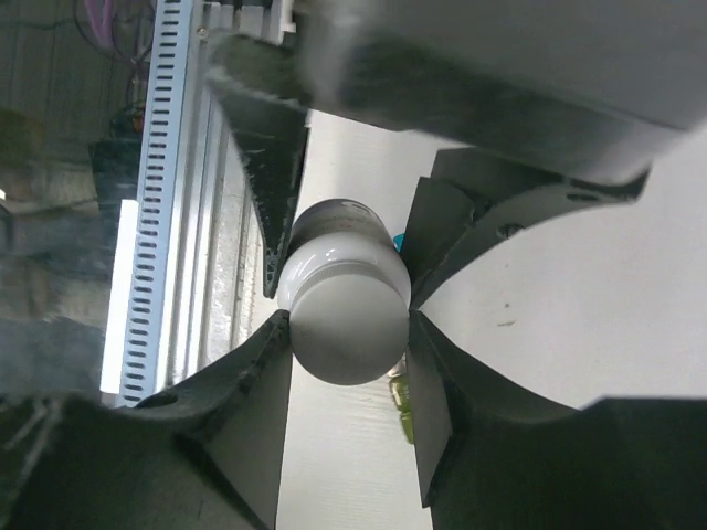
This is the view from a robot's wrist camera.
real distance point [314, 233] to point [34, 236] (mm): 408
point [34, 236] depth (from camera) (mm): 429
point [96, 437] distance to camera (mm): 41
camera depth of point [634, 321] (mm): 370
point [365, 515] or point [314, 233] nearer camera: point [314, 233]
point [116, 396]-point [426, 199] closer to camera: point [426, 199]
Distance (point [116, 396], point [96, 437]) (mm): 445
